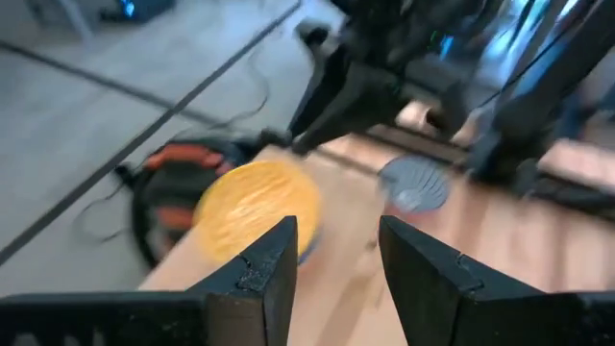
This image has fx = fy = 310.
Query: which is deeper the spot at (x=384, y=76) or the spot at (x=244, y=21)
Use a full sentence.
Result: Comparing the spot at (x=384, y=76) with the spot at (x=244, y=21), the object at greater depth is the spot at (x=244, y=21).
Query: Guess how far the spot at (x=49, y=286) is from the lens. Give it in m. Use a full sentence.
Result: Along the camera's viewing axis, the spot at (x=49, y=286) is 1.30 m out.
Query: Estimate how far from the lens the spot at (x=455, y=182) is. Give it in m. Use a full sentence.
Result: The estimated depth of the spot at (x=455, y=182) from the camera is 0.62 m.
Query: how far is the spot at (x=384, y=76) from the spot at (x=244, y=21) in real life
Give it in m. Use a full sentence.
Result: The distance from the spot at (x=244, y=21) to the spot at (x=384, y=76) is 3.01 m.
Query: Estimate the distance that separates the spot at (x=49, y=286) and the spot at (x=455, y=182). Give it in m. Use a full sentence.
Result: The spot at (x=49, y=286) and the spot at (x=455, y=182) sit about 1.62 m from each other.
